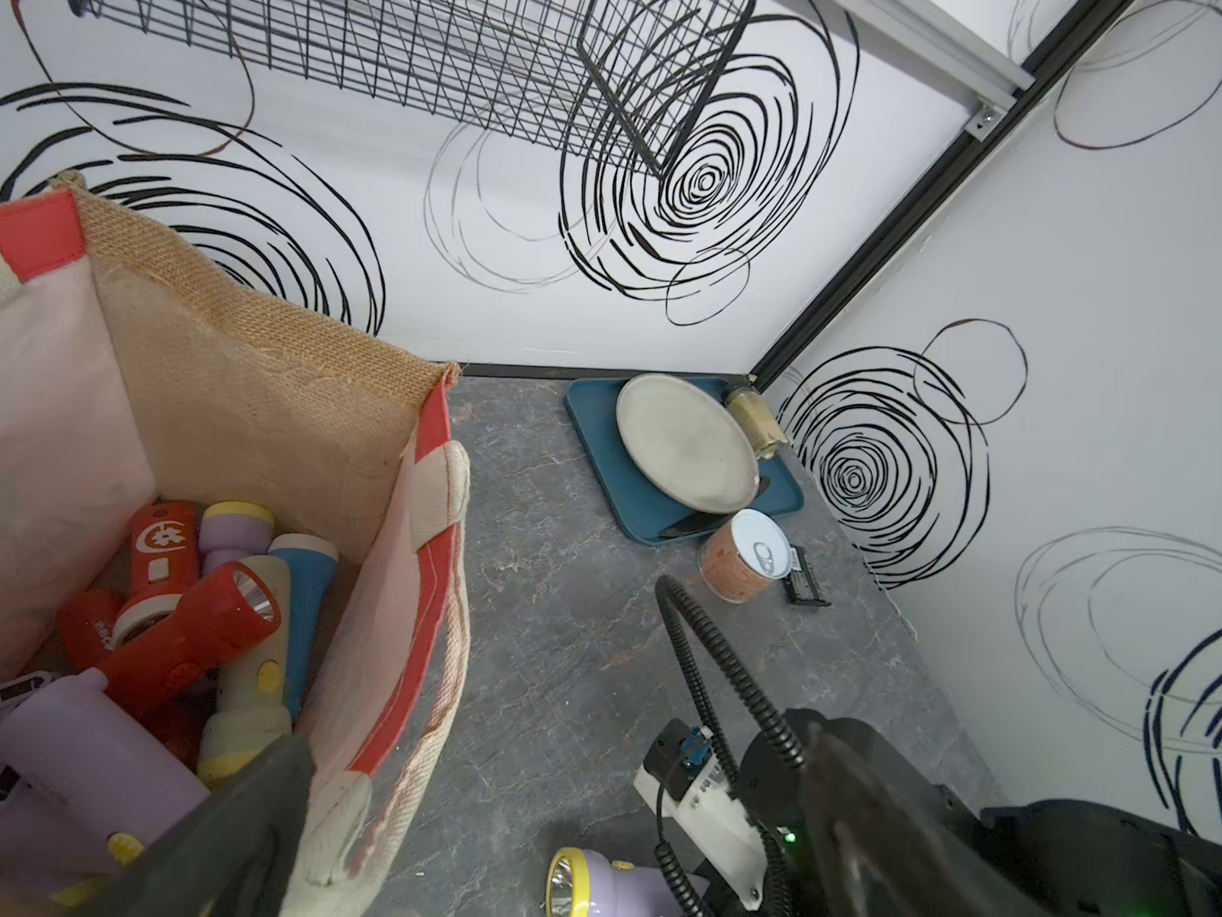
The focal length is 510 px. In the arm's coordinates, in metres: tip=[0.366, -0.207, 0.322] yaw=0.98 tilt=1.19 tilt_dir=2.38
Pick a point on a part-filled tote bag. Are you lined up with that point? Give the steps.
Part-filled tote bag: pixel (273, 398)
Spot straight below the gripper: (406, 842)
Gap right in the image: about -0.106 m
Gap up in the image: about 0.170 m
Image right, in the arm's axes = (cos(yaw), sin(yaw)) = (cos(0.98), sin(0.98)) = (0.557, 0.830)
Image up, in the arm's axes = (-sin(yaw), cos(yaw)) = (-0.830, 0.557)
Move = gap right * image right + gap up * image up = -0.106 * (0.557, 0.830) + 0.170 * (-0.830, 0.557) = (-0.200, 0.007) m
Target = tip + move = (0.366, -0.207) + (-0.200, 0.007) = (0.166, -0.200) m
Distance to move = sqrt((-0.200)^2 + 0.007^2) = 0.200 m
Lined up (within 0.02 m)? 0.200 >= 0.02, so no
